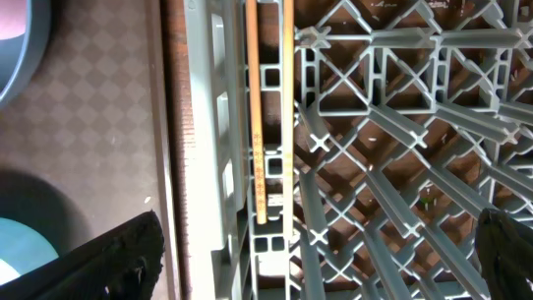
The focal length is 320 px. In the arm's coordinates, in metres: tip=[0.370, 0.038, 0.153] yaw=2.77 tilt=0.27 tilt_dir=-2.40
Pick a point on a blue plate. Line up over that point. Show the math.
Blue plate: at (23, 49)
Where the gripper would land: (289, 134)
Gap right in the picture: about -0.148 m
Gap up in the picture: about 0.058 m
Picture right, in the arm's axes = (cos(yaw), sin(yaw)) = (cos(2.77), sin(2.77)) = (-0.932, 0.363)
Picture up, in the arm's axes = (-sin(yaw), cos(yaw)) = (-0.363, -0.932)
Move = gap right * picture right + gap up * picture up = -0.148 * (-0.932, 0.363) + 0.058 * (-0.363, -0.932) = (0.117, -0.108) m
Target = tip + move = (0.370, 0.038) + (0.117, -0.108) = (0.487, -0.070) m
Distance to move = sqrt(0.117^2 + (-0.108)^2) = 0.159 m
Already lined up (within 0.02 m)? 0.159 >= 0.02, so no
